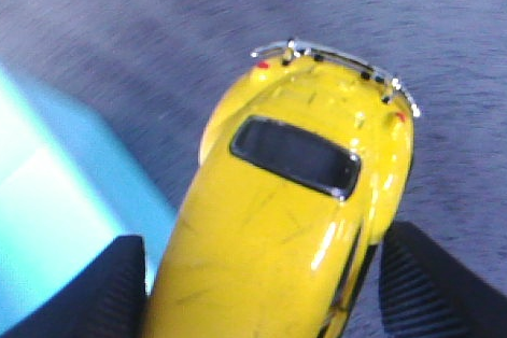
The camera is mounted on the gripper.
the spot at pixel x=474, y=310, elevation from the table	22.4 centimeters
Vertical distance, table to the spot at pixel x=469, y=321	22.6 centimeters
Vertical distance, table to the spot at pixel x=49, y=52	0.0 centimeters
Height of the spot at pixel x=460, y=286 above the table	21.7 centimeters
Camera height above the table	31.4 centimeters
